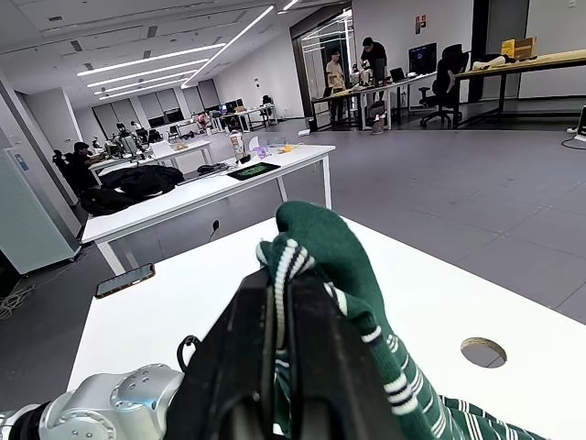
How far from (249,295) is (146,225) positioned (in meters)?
1.14

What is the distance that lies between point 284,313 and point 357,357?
0.02 metres

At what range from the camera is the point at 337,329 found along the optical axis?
68mm

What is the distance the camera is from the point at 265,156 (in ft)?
4.85

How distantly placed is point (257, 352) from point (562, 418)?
38.1 centimetres

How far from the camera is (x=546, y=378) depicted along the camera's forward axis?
30.9cm

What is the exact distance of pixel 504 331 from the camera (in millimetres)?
370

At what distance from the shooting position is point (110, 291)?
2.206 ft

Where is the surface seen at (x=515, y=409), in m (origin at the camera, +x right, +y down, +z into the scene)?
(0.237, 0.181, 0.289)

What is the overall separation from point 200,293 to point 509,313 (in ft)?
1.78

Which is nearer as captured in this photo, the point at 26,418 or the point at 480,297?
the point at 26,418

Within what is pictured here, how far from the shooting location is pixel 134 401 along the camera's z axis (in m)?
0.23

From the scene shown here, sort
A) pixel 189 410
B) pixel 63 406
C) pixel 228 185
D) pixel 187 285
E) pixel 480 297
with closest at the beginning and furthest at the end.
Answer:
pixel 189 410
pixel 63 406
pixel 480 297
pixel 187 285
pixel 228 185

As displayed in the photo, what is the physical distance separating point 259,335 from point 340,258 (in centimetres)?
4.6

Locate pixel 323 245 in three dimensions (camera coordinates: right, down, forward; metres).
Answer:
(0.012, 0.003, 0.101)

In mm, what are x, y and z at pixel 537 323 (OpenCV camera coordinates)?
(324, 113, 365)

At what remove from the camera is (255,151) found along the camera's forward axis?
151.0 centimetres

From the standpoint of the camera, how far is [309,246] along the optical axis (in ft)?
0.32

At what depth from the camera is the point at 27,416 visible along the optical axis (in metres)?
0.24

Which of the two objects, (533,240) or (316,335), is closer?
(316,335)

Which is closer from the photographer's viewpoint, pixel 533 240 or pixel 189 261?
pixel 189 261

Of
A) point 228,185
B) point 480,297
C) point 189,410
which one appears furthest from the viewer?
point 228,185

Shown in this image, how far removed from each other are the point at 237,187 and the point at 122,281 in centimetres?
60.3
